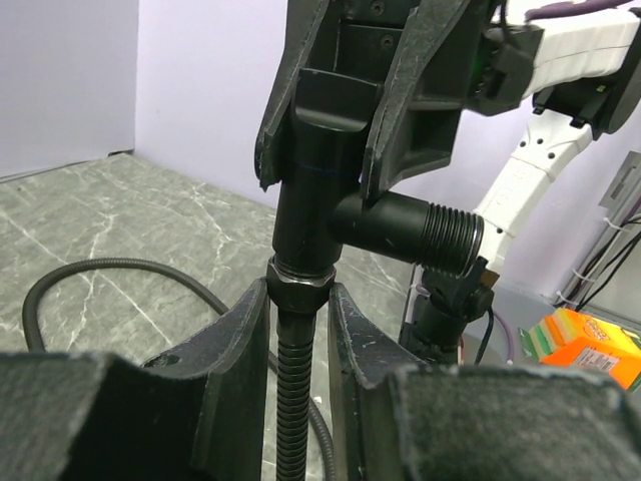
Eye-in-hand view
Report the depth value at the spot at pixel [479, 237]. Use m. Tell me briefly.
Maybe 0.110 m.
What's the depth of the spot at pixel [102, 294] in this frame in m? Tell me briefly.
0.497 m or so.
i need the depth for the spot at pixel [468, 215]
Use m. Answer in a sentence.
It's roughly 0.113 m from the lens.
What's the distance from my viewpoint to the spot at pixel [354, 305] in m? Tell me briefly.
Roughly 0.118 m from the viewpoint.
Tell me the distance between the camera and the spot at pixel [470, 169]. Use m. Tell me briefly.
Close to 0.741 m.
